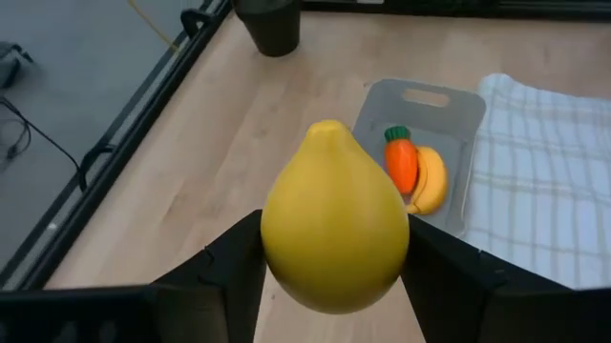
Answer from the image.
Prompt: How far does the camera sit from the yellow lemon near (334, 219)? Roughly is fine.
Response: 7 centimeters

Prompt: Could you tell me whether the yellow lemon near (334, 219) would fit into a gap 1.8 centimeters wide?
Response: no

